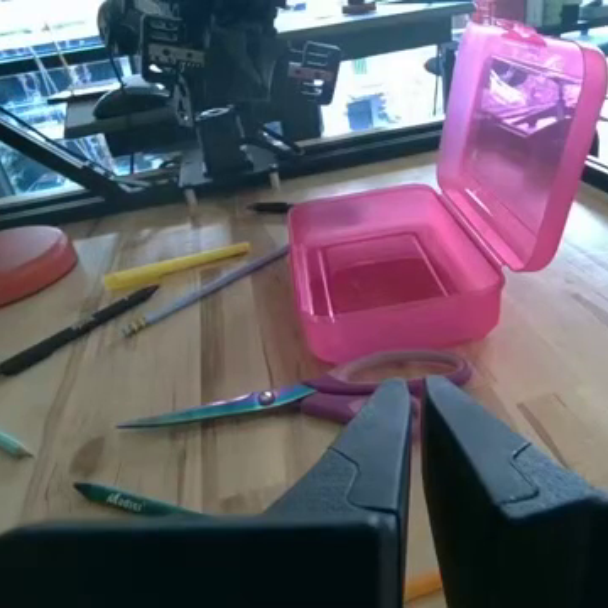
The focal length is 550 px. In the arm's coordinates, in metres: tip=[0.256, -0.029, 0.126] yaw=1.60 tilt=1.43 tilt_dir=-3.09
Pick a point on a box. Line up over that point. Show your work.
Box: pixel (399, 271)
Where the gripper would land: below the picture
Gap right in the picture ≈ 0.006 m
Gap up in the picture ≈ 0.330 m
Picture right, in the arm's axes = (cos(yaw), sin(yaw)) = (cos(1.60), sin(1.60)) = (-0.029, 1.000)
Picture up, in the arm's axes = (-sin(yaw), cos(yaw)) = (-1.000, -0.029)
Move = gap right * picture right + gap up * picture up = 0.006 * (-0.029, 1.000) + 0.330 * (-1.000, -0.029) = (-0.330, -0.004) m
Target = tip + move = (0.256, -0.029) + (-0.330, -0.004) = (-0.074, -0.033) m
Length of the move = sqrt((-0.330)^2 + (-0.004)^2) = 0.330 m
Lined up before the move (within 0.02 m)? 0.330 >= 0.02, so no
